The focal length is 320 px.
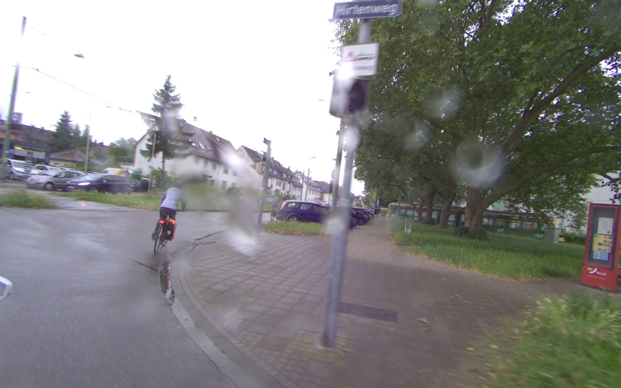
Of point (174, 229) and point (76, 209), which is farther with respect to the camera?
point (76, 209)

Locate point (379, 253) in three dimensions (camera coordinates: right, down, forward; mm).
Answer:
(2274, 1640, 10770)

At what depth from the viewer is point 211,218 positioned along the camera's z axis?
1723 cm

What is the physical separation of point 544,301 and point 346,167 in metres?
4.65

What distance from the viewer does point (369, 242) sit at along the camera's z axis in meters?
14.3

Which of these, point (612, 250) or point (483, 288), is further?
point (612, 250)

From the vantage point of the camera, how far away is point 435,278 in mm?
7621

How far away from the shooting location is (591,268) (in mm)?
8620

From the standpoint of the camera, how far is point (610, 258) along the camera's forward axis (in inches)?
328

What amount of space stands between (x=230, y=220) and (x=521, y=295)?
14.1 meters

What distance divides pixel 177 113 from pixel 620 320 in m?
42.9

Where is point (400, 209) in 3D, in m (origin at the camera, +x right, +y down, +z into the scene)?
(16.22, 1.24, 58.25)

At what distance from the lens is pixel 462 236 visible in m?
15.6

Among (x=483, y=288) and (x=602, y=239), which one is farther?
(x=602, y=239)

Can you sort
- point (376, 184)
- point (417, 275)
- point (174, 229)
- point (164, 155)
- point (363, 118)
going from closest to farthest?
point (363, 118) < point (174, 229) < point (417, 275) < point (164, 155) < point (376, 184)

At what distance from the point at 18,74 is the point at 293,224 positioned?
24.4 metres

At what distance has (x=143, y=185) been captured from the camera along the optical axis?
3930 centimetres

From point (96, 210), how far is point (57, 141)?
63175 millimetres

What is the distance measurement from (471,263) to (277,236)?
23.4ft

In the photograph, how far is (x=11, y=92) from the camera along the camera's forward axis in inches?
917

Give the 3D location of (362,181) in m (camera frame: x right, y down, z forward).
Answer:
(7.83, -3.13, 49.24)

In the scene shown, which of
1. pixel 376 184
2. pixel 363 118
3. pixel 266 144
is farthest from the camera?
pixel 376 184

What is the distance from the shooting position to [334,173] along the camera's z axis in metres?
17.4
